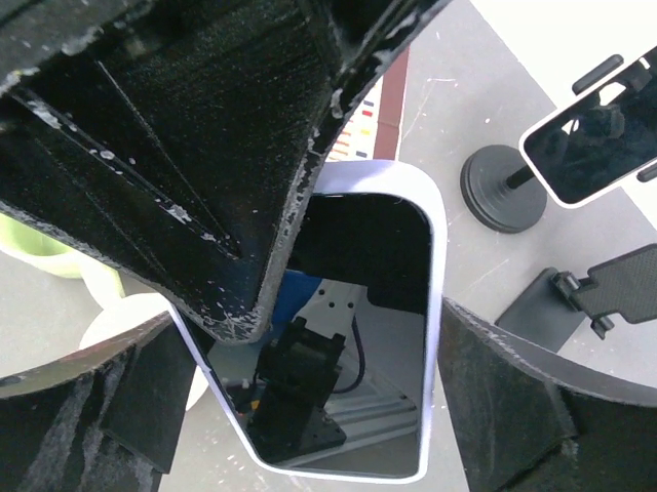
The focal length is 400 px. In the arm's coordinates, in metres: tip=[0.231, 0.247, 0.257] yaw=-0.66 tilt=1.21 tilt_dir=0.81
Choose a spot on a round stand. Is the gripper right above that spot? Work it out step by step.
Round stand: at (507, 210)
Where the gripper would land: (318, 303)
Gap right in the image ≈ 0.277 m
Gap up in the image ≈ 0.163 m
Image right, in the arm's axes = (cos(yaw), sin(yaw)) = (cos(-0.66), sin(-0.66)) = (0.790, -0.613)
Image up, in the arm's axes = (-sin(yaw), cos(yaw)) = (0.613, 0.790)
Move = gap right × image right + gap up × image up = 0.277 × (0.790, -0.613) + 0.163 × (0.613, 0.790) = (0.319, -0.041) m
Target = tip + move = (0.231, 0.247) + (0.319, -0.041) = (0.550, 0.206) m
Distance to move = √(0.319² + (-0.041)²) = 0.322 m
Lined up (within 0.02 m)? 0.322 ≥ 0.02, so no
